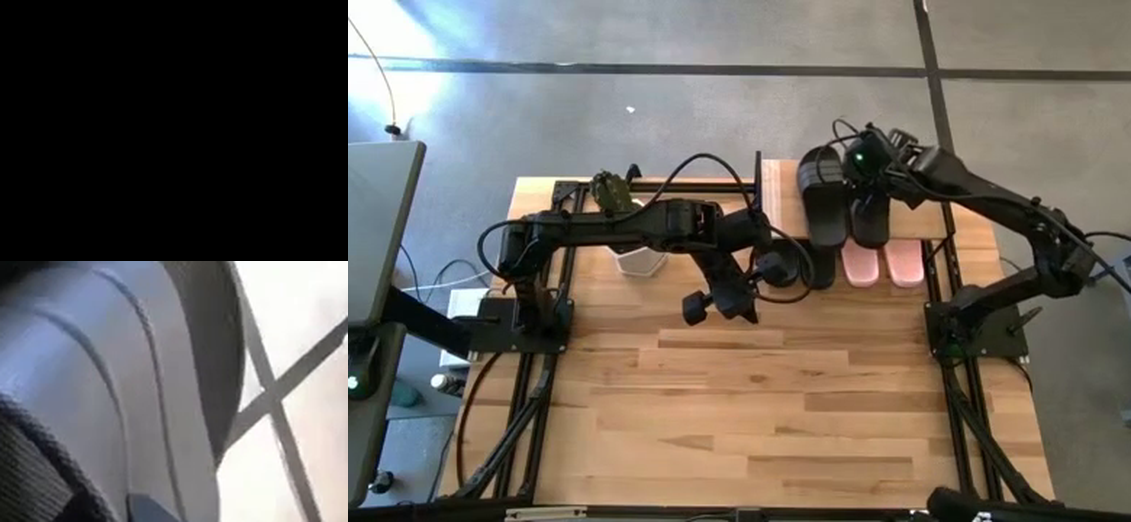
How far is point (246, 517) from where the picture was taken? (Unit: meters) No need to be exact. ~2.1 m
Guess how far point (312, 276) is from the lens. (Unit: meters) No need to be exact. ~2.4 m
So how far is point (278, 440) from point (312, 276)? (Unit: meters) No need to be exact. ~0.7 m
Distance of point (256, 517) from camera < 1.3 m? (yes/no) no
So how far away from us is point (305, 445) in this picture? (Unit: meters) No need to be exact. ~2.3 m
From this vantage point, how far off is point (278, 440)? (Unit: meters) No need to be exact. ~2.2 m
